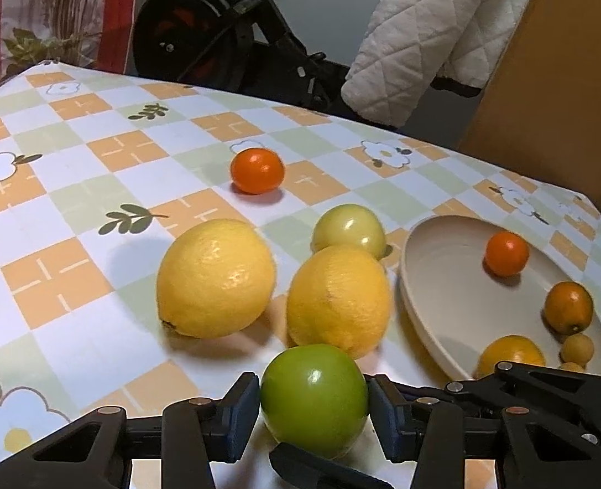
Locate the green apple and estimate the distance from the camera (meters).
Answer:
(314,399), 0.137 meters

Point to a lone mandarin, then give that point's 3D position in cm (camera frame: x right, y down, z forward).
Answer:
(257, 169), at (-3.1, -5.4, 29.7)

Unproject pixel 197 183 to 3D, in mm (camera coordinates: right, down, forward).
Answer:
(-79, -48, 308)

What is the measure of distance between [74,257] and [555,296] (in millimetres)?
338

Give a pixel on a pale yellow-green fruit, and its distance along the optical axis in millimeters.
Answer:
(348, 229), 246 millimeters

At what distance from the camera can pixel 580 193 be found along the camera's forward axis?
0.63 metres

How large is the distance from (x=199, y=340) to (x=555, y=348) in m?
0.26

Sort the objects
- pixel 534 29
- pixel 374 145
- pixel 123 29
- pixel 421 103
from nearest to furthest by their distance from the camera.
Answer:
1. pixel 374 145
2. pixel 534 29
3. pixel 123 29
4. pixel 421 103

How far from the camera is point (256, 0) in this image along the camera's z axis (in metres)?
1.00

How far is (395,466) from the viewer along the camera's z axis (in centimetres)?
17.8

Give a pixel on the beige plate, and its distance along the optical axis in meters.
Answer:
[438,292], 0.278 meters

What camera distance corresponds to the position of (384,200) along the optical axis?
361mm

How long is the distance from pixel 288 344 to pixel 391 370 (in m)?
0.06

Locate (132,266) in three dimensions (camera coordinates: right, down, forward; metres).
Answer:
(-0.099, 0.011, 0.230)

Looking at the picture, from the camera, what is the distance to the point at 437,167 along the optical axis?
17.95 inches

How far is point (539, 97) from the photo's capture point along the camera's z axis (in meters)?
0.58

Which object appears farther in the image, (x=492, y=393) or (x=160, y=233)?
(x=160, y=233)

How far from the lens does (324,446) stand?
0.442 feet

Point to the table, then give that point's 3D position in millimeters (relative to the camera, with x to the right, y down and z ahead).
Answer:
[45,220], at (-169, -20, 237)

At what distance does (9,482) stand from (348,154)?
0.40 metres

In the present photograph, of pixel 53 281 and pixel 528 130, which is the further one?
pixel 528 130

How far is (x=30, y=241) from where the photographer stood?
0.724 ft
